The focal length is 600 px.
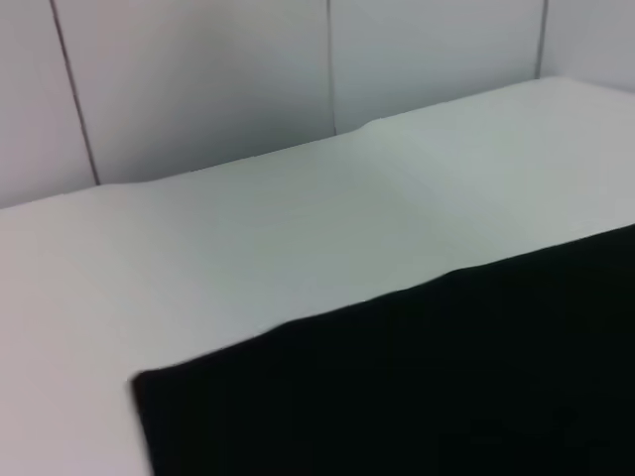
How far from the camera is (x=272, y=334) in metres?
0.469

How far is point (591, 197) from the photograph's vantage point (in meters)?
0.625

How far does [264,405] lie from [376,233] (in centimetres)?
24.4

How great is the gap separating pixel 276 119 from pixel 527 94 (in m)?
0.388

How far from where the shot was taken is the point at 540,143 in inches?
29.90

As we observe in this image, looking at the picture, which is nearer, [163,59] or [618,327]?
[618,327]

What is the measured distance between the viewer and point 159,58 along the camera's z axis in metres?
0.751

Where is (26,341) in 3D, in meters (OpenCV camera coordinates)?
(-0.225, 0.079, 0.483)

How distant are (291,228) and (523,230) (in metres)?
0.226

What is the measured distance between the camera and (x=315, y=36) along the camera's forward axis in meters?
0.830

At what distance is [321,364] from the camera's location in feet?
1.425

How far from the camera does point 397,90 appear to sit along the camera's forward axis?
925mm

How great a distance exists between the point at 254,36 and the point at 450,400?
569 millimetres

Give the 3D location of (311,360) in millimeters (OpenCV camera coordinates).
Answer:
(0, 86, 438)

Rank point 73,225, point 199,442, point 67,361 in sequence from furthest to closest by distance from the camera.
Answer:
point 73,225 > point 67,361 > point 199,442

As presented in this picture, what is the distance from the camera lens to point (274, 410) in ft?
1.308

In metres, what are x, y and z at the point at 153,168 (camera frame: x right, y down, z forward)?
(-0.208, -0.097, 0.801)

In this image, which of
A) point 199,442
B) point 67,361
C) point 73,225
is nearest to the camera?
point 199,442

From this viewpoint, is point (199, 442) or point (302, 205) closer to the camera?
point (199, 442)

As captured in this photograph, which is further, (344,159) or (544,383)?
(344,159)

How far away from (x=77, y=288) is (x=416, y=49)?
0.615 m

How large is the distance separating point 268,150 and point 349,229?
0.301 meters

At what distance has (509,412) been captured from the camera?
384 millimetres
